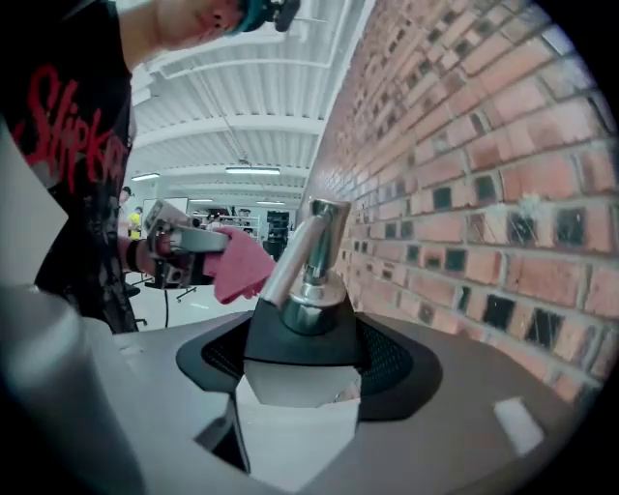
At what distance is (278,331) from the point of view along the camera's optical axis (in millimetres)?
83

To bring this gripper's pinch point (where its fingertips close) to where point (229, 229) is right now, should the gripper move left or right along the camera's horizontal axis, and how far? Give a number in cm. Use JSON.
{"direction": "left", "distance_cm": 10.7}

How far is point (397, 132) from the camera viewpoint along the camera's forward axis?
0.345 m

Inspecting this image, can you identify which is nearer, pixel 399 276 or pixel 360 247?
pixel 399 276

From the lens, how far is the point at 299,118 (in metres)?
1.754

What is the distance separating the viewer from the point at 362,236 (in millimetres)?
582

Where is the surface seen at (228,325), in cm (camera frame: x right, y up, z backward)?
(-4.9, -5.2, -7.7)

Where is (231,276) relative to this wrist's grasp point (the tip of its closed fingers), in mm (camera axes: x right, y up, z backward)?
(-94, 5, -73)

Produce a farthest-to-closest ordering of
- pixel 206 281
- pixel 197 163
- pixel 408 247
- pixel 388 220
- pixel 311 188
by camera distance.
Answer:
pixel 197 163 → pixel 311 188 → pixel 388 220 → pixel 408 247 → pixel 206 281

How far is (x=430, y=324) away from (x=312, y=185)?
2272 millimetres

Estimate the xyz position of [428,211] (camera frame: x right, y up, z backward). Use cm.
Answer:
(26.7, 6.6, -26.4)

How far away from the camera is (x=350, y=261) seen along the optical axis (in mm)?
680

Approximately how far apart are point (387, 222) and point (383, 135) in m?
0.317

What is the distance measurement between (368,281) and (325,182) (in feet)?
3.574

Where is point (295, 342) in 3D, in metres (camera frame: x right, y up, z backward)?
(-0.007, -0.062, -0.078)

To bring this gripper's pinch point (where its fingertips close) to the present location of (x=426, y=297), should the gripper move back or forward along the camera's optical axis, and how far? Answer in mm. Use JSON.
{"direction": "forward", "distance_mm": 147}

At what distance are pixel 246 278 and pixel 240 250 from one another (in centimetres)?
3.9

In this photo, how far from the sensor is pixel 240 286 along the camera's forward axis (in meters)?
0.178

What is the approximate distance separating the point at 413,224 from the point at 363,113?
0.622 metres

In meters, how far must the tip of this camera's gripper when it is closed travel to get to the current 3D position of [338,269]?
0.763

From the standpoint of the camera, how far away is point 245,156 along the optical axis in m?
2.791

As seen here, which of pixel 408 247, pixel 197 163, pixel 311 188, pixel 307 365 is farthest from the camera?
pixel 197 163

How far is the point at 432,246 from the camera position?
252 millimetres

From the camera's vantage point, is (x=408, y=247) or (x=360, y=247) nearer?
(x=408, y=247)

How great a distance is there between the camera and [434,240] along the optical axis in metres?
0.248

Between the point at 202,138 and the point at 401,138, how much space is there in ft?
10.526

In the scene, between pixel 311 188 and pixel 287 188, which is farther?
pixel 287 188
